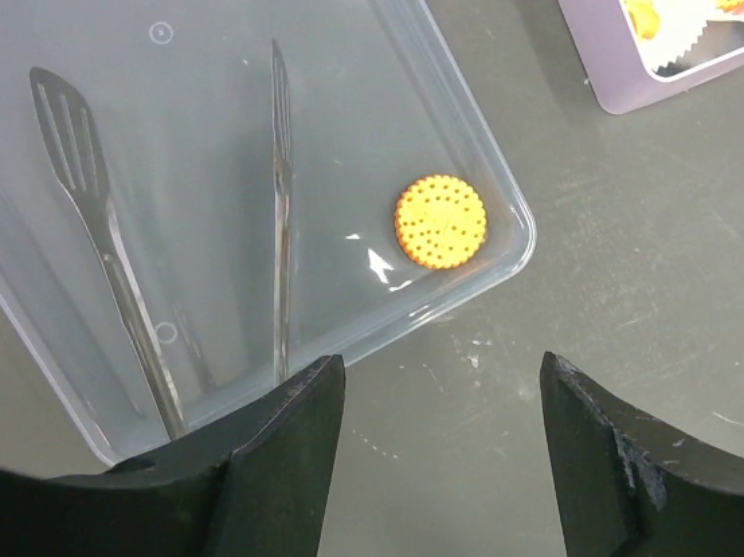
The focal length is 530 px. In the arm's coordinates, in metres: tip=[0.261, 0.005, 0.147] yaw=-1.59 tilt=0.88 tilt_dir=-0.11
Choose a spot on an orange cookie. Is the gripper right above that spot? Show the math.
Orange cookie: at (439, 216)
Where the gripper would land: (416, 338)
Gap right in the picture ≈ 0.012 m
Gap up in the picture ≈ 0.063 m
Picture right, in the arm's axes = (cos(yaw), sin(yaw)) = (cos(-1.59), sin(-1.59)) = (-0.019, -1.000)
Picture up, in the arm's axes = (-sin(yaw), cos(yaw)) = (1.000, -0.019)
Move = gap right × picture right + gap up × picture up = 0.012 × (-0.019, -1.000) + 0.063 × (1.000, -0.019) = (0.063, -0.013) m
Goal = tip + move = (0.261, 0.005) + (0.063, -0.013) = (0.324, -0.008) m
Distance to move = √(0.063² + (-0.013)²) = 0.064 m
Lined up (within 0.02 m)? 0.064 ≥ 0.02, so no
